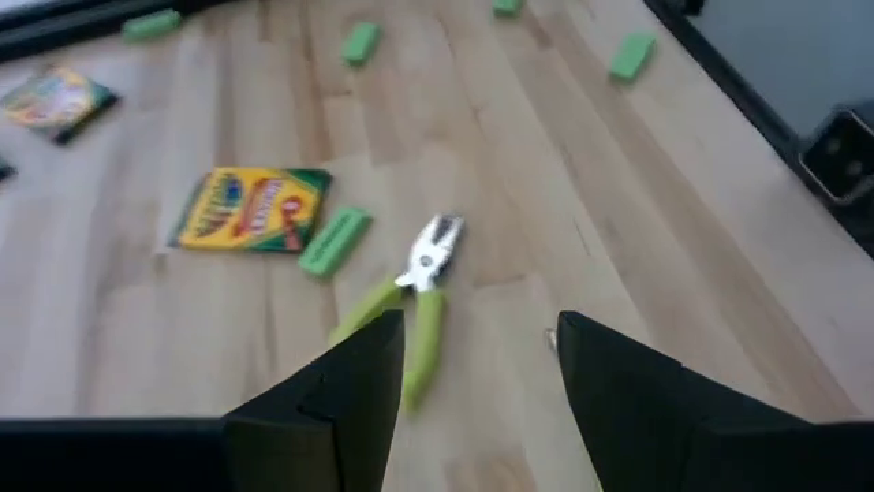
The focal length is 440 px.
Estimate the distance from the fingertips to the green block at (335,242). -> 8.3 in
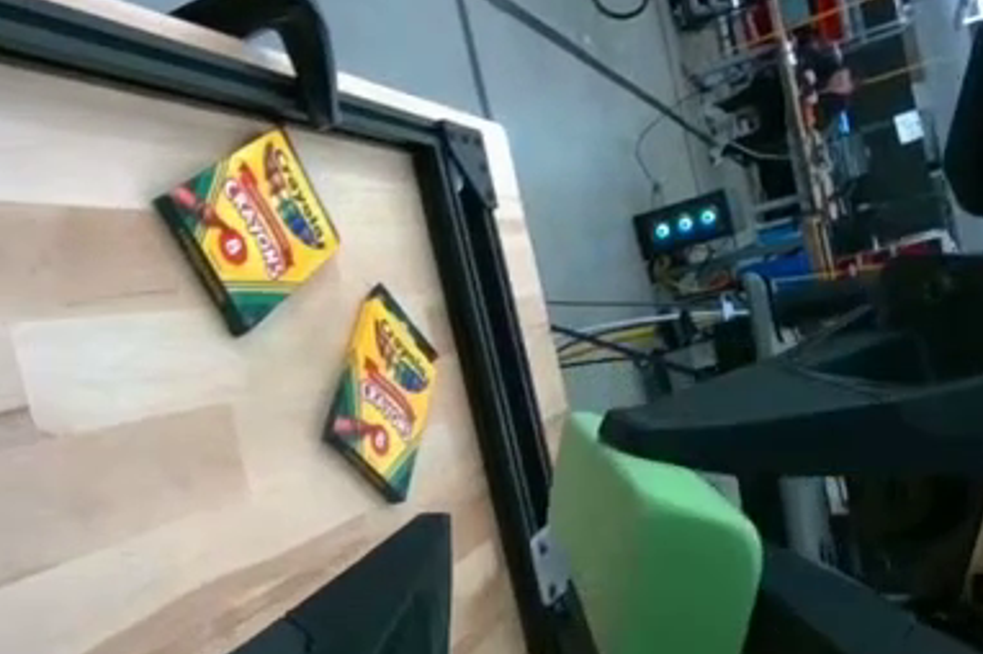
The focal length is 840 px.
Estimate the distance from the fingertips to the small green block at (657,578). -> 1.1 in
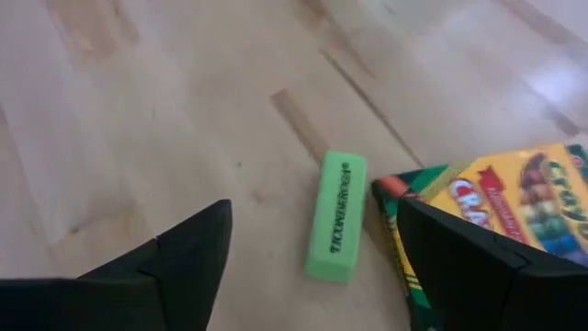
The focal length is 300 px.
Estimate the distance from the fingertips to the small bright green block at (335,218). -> 1.2 in
